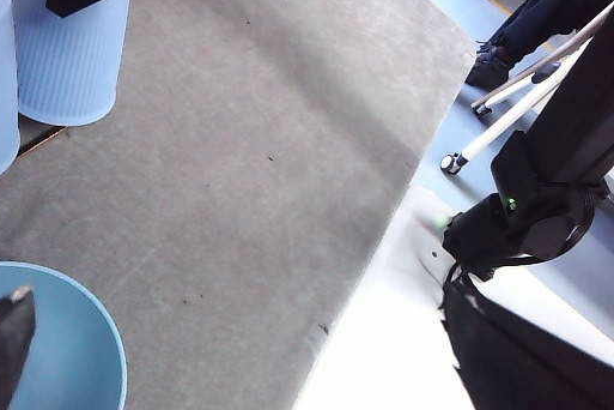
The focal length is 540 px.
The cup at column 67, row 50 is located 256 millimeters from the end effector's fingertips.
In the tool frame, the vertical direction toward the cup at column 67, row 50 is up.
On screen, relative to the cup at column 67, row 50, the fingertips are lower.
